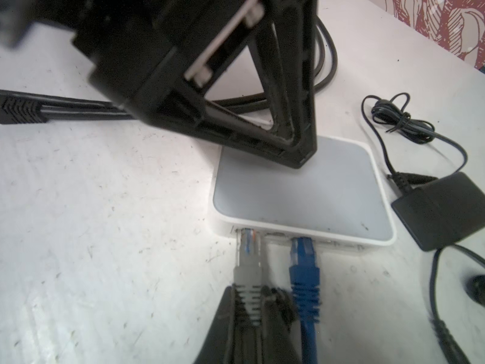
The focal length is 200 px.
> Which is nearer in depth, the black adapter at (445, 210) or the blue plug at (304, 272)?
blue plug
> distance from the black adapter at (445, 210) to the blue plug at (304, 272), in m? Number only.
0.099
